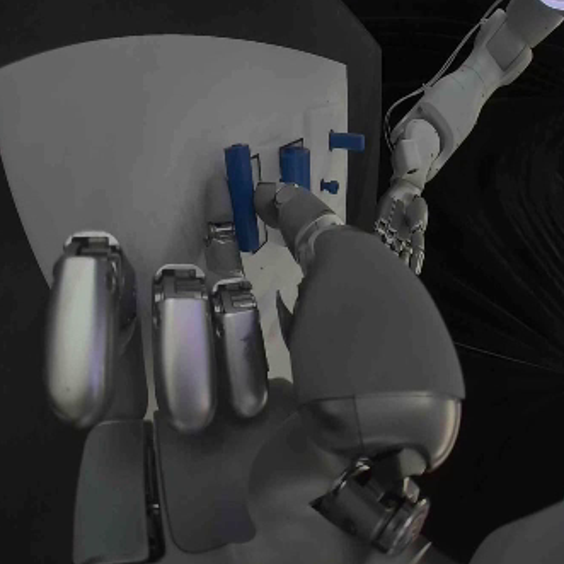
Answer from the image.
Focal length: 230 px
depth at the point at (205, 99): 11.6 cm
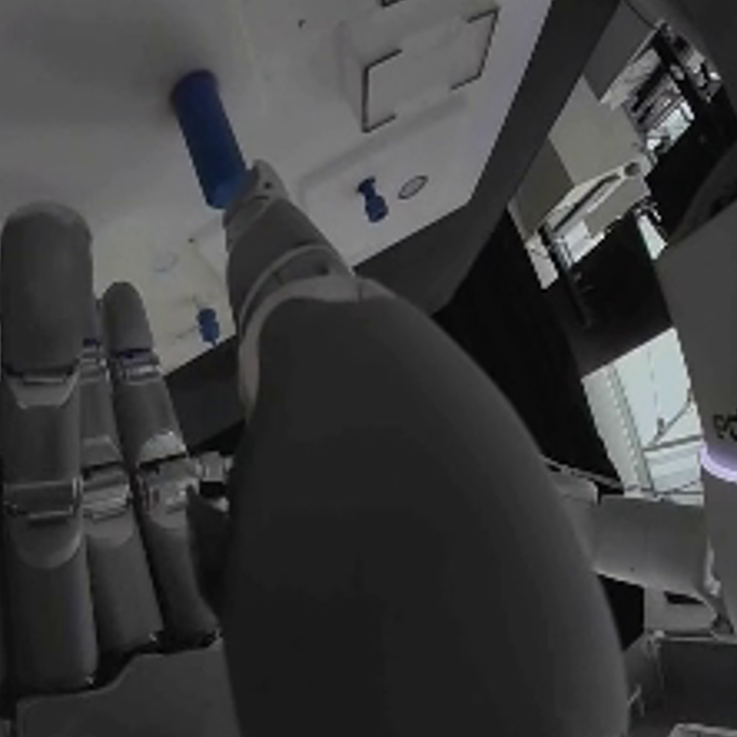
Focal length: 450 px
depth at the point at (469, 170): 35.5 cm
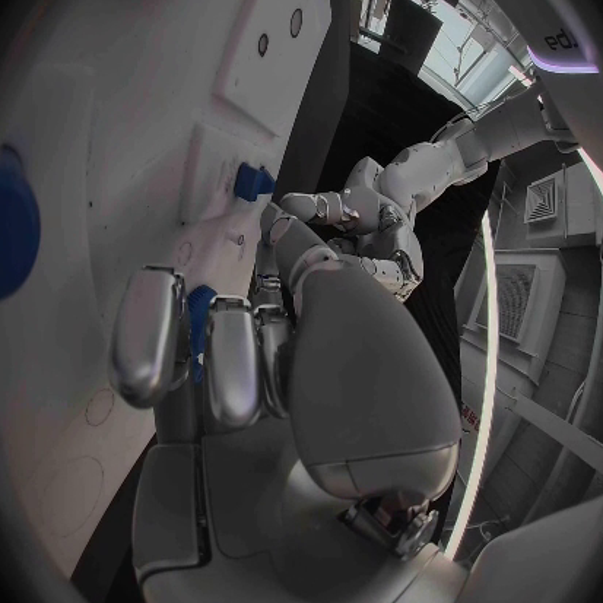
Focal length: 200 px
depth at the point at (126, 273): 7.8 cm
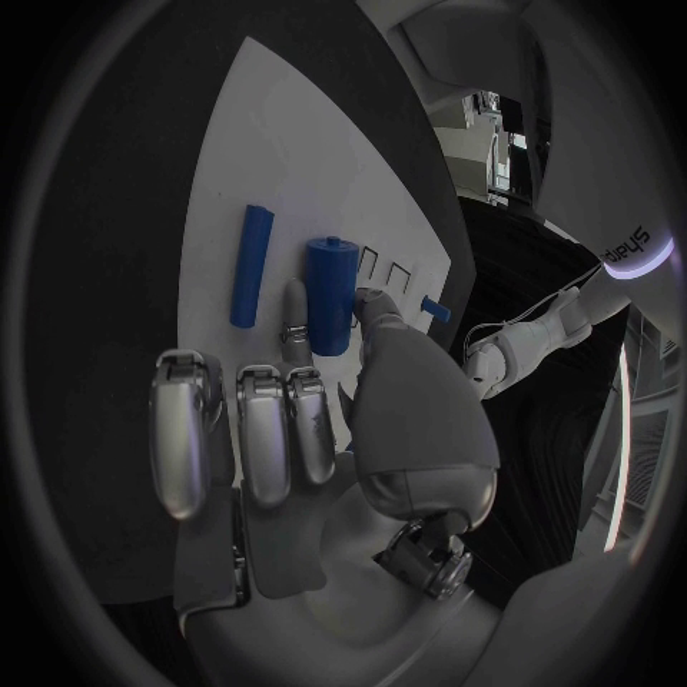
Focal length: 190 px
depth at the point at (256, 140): 7.2 cm
